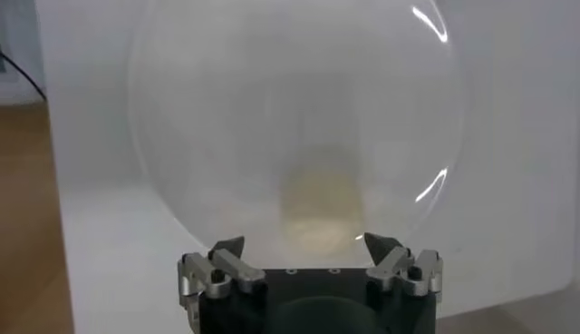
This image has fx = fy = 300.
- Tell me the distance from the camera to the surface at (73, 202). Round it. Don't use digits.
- twenty-five centimetres
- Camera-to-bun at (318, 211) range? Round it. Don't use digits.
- thirty centimetres
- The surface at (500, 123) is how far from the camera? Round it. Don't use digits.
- thirty-five centimetres
